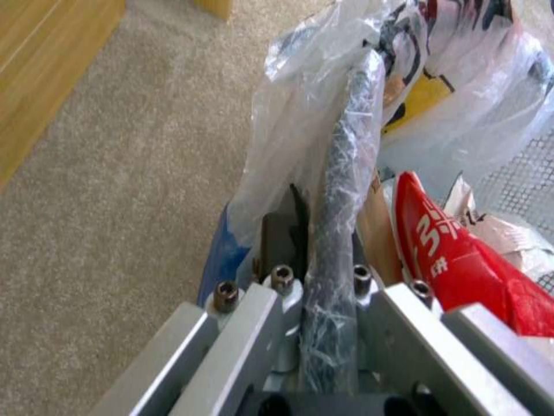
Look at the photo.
Give me the range from the camera to the crinkly plastic liner at [300, 115]. Measure in centimeters. about 12.7 cm
Give me the range from the camera to the point at [33, 32]. Measure in centimeters. about 32.8 cm
Give me the range from the camera to the point at [102, 89]. Measure in centimeters. about 41.3 cm
Give me the range from the camera to the point at [87, 146]. Measure in centimeters. about 38.2 cm
